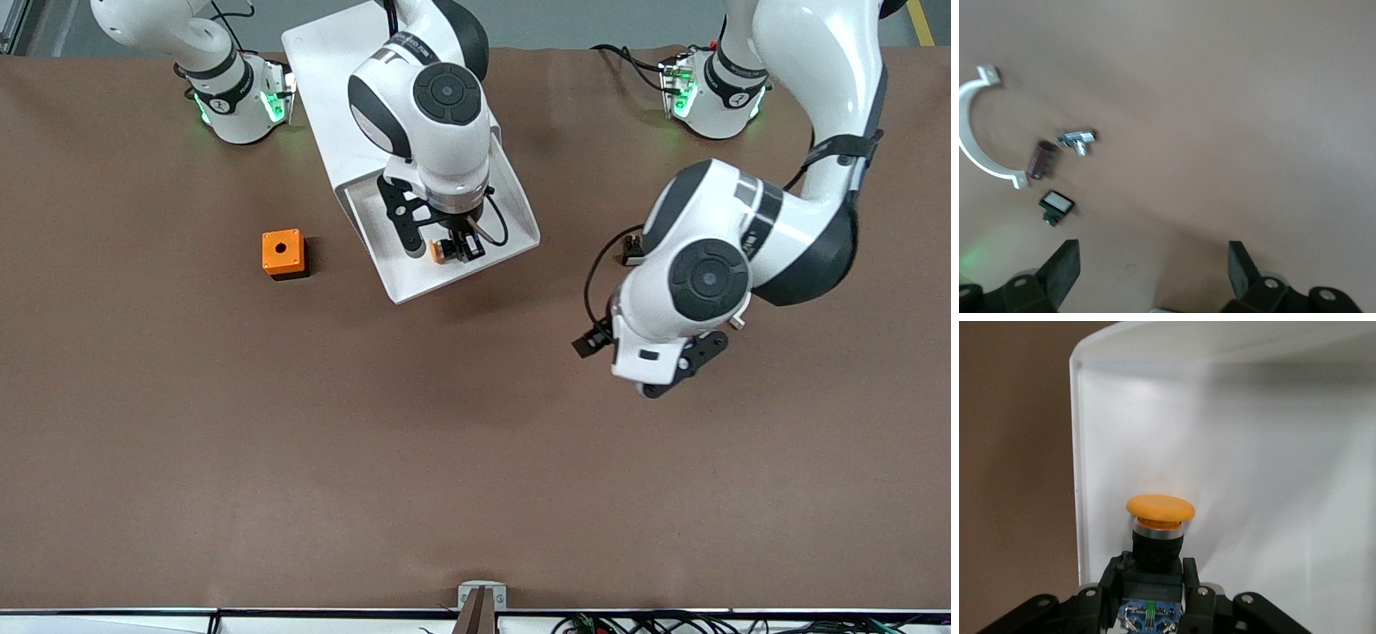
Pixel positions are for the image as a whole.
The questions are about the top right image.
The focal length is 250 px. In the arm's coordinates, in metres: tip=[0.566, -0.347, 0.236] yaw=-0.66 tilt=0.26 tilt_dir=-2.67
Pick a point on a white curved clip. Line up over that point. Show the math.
White curved clip: at (978, 147)
Where the gripper would land: (1180, 149)
Error right in the picture ≈ -0.349 m
Error up in the picture ≈ -0.002 m
Picture right, in the arm's axes = (cos(yaw), sin(yaw)) = (cos(-0.66), sin(-0.66)) = (0.790, -0.613)
Picture up, in the arm's axes = (-sin(yaw), cos(yaw)) = (0.613, 0.790)
Move = error right × picture right + error up × picture up = -0.349 × (0.790, -0.613) + (-0.002) × (0.613, 0.790) = (-0.277, 0.212) m
New position = tip + move = (0.566, -0.347) + (-0.277, 0.212) = (0.289, -0.135) m
Length of the move = √((-0.277)² + 0.212²) = 0.349 m
Lined up before moving (within 0.02 m)? 0.349 ≥ 0.02, so no
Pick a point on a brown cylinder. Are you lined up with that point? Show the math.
Brown cylinder: at (1041, 160)
Where the gripper would land: (1180, 149)
Error right in the picture ≈ -0.222 m
Error up in the picture ≈ -0.015 m
Picture right, in the arm's axes = (cos(yaw), sin(yaw)) = (cos(-0.66), sin(-0.66)) = (0.790, -0.613)
Picture up, in the arm's axes = (-sin(yaw), cos(yaw)) = (0.613, 0.790)
Move = error right × picture right + error up × picture up = -0.222 × (0.790, -0.613) + (-0.015) × (0.613, 0.790) = (-0.185, 0.124) m
New position = tip + move = (0.566, -0.347) + (-0.185, 0.124) = (0.381, -0.223) m
Length of the move = √((-0.185)² + 0.124²) = 0.223 m
Lined up (within 0.02 m)? 0.223 ≥ 0.02, so no
